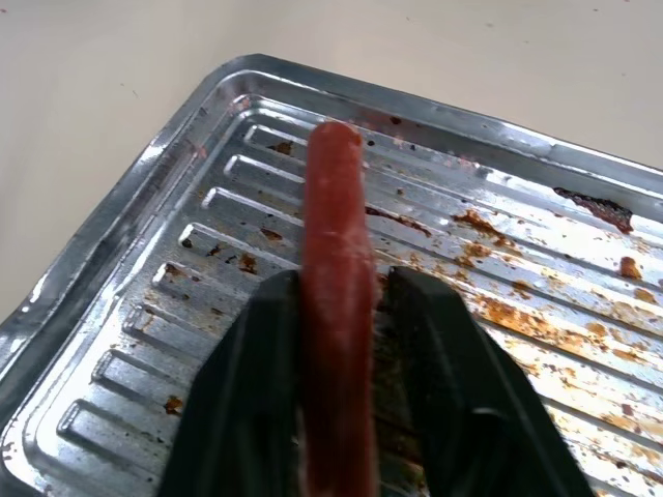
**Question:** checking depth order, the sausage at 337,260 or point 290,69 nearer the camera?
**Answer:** I'd say the sausage at 337,260.

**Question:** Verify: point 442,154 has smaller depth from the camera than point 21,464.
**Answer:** nope

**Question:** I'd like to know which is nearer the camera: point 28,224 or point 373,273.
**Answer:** It's point 373,273.

